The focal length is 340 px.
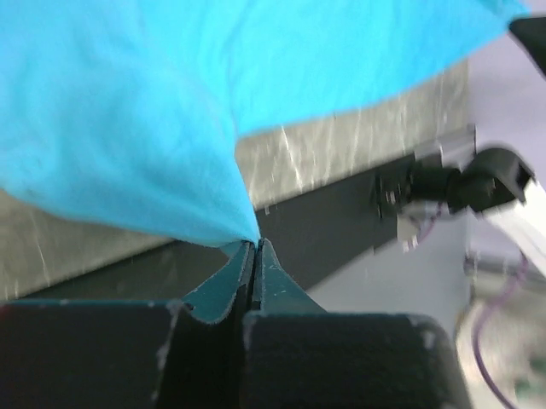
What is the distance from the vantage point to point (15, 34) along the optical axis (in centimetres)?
18.4

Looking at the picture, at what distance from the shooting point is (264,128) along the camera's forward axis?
1.064 ft

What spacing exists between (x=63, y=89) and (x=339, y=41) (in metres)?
0.24

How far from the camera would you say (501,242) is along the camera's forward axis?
2.336ft

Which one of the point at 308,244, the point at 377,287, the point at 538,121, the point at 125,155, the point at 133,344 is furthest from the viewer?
the point at 538,121

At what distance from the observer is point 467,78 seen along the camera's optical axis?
2.092 feet

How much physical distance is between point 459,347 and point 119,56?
881mm

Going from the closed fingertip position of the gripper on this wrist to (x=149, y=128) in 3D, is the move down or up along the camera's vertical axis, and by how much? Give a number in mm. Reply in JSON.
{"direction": "up", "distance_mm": 66}

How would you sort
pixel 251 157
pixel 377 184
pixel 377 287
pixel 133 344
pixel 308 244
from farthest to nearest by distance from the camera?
pixel 377 287, pixel 377 184, pixel 308 244, pixel 251 157, pixel 133 344

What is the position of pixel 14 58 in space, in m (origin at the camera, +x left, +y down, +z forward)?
(0.139, -0.080, 0.178)

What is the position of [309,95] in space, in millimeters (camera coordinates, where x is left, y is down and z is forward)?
(-37, -109, 326)

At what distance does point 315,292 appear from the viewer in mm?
404

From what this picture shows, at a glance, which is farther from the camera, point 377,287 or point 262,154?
point 377,287

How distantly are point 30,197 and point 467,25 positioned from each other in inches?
18.91

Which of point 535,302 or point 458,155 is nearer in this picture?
point 458,155

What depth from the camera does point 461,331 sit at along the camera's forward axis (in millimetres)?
767

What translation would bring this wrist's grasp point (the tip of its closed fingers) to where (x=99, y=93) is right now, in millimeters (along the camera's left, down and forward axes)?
(94, -84, 43)

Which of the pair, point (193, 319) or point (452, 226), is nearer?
point (193, 319)

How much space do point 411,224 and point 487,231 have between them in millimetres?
305

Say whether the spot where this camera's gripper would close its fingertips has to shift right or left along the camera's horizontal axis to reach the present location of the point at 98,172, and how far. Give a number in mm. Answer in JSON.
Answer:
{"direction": "left", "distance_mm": 97}

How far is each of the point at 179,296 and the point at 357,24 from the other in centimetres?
30.8

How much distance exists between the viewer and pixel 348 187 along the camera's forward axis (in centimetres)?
42.2

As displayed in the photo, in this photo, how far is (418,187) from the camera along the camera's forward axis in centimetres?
49.3

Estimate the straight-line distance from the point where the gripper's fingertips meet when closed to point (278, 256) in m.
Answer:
0.21

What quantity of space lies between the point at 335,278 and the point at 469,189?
205 millimetres

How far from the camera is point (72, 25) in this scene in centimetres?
18.1

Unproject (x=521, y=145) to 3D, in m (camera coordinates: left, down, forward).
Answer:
(-0.490, -0.121, 0.647)
